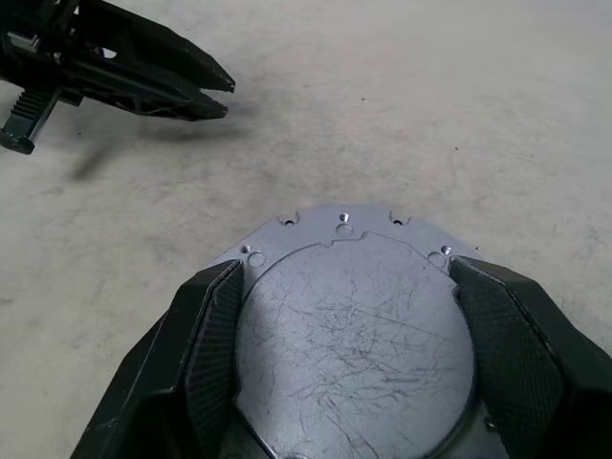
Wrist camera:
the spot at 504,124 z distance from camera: 19 centimeters
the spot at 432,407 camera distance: 8 centimeters
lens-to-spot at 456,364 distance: 9 centimeters
